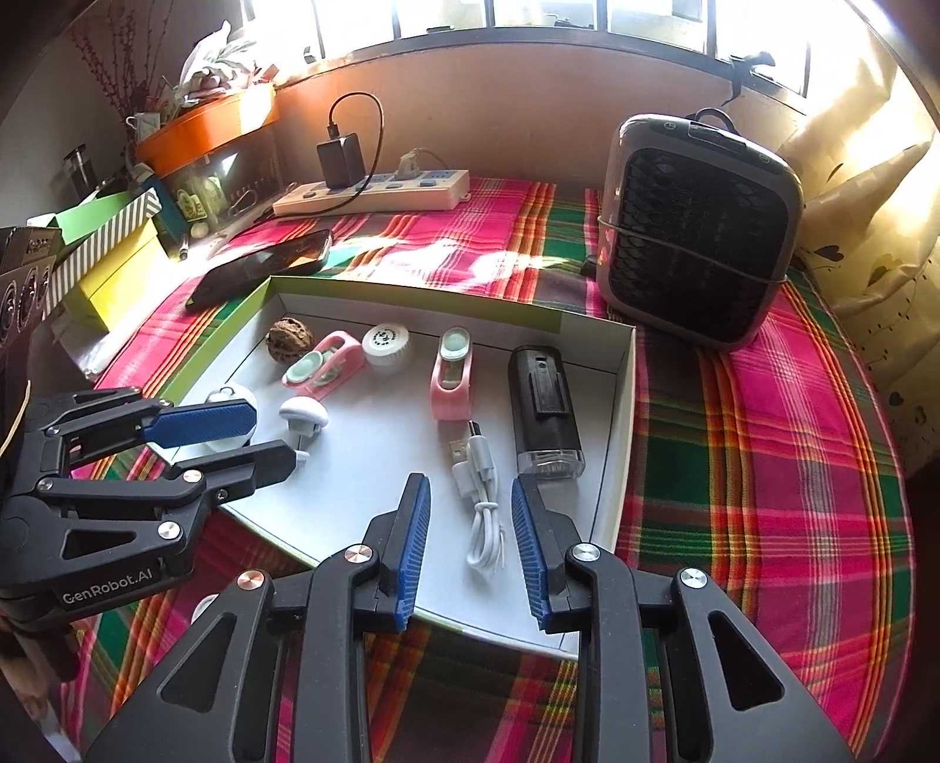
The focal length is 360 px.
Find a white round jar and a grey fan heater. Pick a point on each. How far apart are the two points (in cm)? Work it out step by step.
White round jar: pixel (386, 344), depth ≈ 18.8 cm
Grey fan heater: pixel (700, 229), depth ≈ 14.6 cm
Gap in the image plane ≈ 17.4 cm
Depth gap = 18.8 − 14.6 = 4.2 cm
Distance = √(gap in the image plane² + depth gap²) = √(17.4² + 4.2²) = 17.9 cm
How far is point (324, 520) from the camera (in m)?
0.149
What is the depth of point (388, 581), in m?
0.072
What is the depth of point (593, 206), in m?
0.343
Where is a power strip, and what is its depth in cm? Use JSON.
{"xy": [376, 194], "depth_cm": 34.6}
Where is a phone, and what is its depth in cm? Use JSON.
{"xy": [265, 267], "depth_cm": 28.6}
